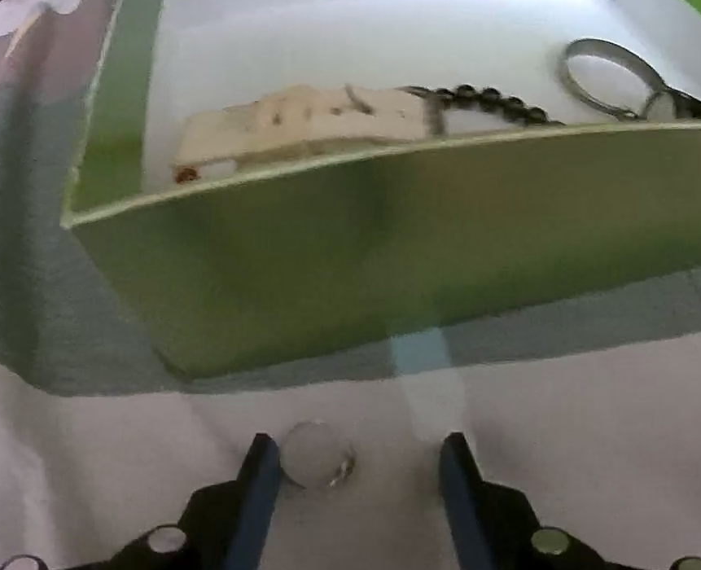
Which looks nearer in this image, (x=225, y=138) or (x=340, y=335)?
(x=225, y=138)

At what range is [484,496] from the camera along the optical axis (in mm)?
87

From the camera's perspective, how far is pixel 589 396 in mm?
128

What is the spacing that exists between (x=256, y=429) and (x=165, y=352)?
0.102ft

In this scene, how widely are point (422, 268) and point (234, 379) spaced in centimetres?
6.1

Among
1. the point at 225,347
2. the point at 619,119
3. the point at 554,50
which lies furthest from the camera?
the point at 554,50

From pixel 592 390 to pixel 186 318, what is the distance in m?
0.11

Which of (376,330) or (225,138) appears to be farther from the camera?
(376,330)

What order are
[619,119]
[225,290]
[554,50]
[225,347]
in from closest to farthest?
[225,290] < [225,347] < [619,119] < [554,50]

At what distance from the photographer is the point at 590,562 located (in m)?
0.06

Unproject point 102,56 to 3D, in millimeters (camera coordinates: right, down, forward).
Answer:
(-58, -55, 99)

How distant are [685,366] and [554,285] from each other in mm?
54

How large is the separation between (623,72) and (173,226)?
236 mm

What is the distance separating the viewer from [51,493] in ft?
0.34

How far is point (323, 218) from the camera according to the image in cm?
8.8

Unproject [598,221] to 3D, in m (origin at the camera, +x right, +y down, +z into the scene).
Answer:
(0.059, -0.016, 0.109)

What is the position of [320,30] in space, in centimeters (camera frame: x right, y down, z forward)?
(-1.5, -12.5, 22.3)

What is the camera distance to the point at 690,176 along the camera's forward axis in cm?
10.0

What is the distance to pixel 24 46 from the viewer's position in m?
0.22

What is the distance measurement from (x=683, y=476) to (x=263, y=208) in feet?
0.44

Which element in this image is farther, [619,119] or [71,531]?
[619,119]

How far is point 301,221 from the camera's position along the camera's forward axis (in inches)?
3.45

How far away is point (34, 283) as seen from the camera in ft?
0.49
